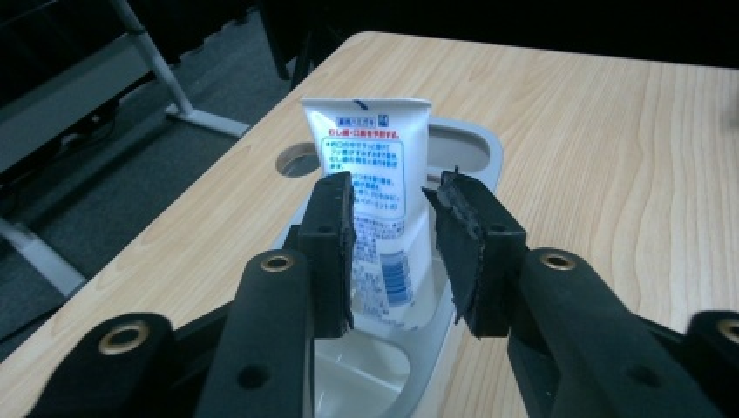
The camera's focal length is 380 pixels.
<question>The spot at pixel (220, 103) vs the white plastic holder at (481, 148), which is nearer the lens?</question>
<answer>the white plastic holder at (481, 148)</answer>
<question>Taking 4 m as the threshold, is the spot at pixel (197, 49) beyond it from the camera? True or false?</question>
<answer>false</answer>
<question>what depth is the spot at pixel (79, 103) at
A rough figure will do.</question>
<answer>1.3 m</answer>
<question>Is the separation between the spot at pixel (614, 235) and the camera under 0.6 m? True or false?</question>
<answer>true</answer>
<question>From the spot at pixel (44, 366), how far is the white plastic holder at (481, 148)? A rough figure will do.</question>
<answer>0.3 m</answer>
